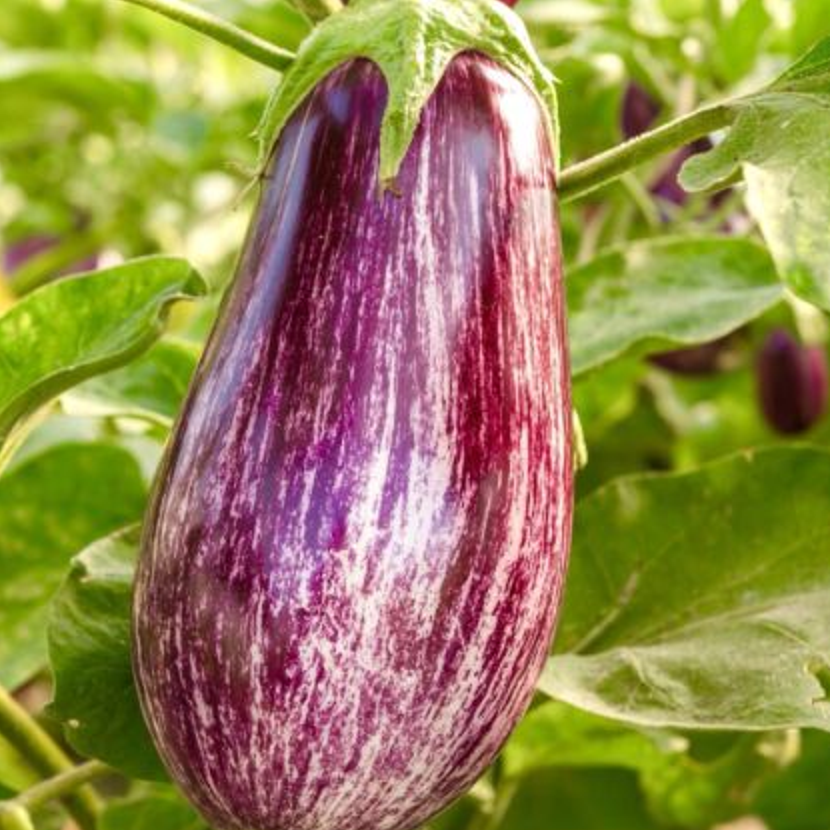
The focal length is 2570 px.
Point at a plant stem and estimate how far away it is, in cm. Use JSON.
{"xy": [641, 151], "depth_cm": 56.3}
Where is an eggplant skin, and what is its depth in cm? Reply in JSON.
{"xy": [367, 475], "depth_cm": 51.8}
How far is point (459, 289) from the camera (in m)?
0.53
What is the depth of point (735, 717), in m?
0.58
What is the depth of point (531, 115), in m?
0.56
